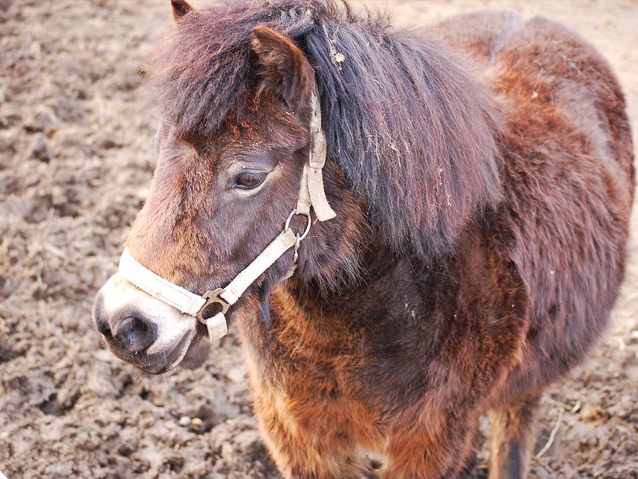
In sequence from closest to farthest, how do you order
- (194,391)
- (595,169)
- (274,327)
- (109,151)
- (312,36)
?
1. (312,36)
2. (274,327)
3. (595,169)
4. (194,391)
5. (109,151)

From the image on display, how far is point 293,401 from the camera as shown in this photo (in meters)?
2.71

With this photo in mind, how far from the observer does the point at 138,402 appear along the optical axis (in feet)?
12.7

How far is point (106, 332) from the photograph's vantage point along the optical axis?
2.09 metres

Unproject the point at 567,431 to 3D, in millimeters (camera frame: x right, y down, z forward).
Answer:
(1511, 1165, 4091)

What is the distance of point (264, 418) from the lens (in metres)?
2.99

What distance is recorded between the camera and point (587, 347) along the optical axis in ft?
10.7

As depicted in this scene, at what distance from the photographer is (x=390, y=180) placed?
7.37ft

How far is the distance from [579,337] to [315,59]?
1.84 metres

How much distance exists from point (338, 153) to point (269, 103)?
28 centimetres

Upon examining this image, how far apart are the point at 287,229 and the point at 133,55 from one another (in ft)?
17.6

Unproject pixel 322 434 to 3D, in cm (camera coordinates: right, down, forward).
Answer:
(1, 80, 277)

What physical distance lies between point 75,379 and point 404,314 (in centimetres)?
222

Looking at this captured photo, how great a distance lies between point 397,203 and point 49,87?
4.86 m

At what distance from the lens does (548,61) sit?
3.69 m

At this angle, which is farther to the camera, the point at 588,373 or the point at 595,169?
the point at 588,373

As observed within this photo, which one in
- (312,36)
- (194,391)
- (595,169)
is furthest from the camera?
(194,391)

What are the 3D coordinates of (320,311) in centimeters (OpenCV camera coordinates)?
(1, 27, 255)

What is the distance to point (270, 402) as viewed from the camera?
9.49 feet

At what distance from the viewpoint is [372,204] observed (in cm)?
231

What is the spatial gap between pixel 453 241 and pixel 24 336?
2770 mm

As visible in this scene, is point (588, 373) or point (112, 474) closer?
point (112, 474)

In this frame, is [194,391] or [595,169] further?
[194,391]
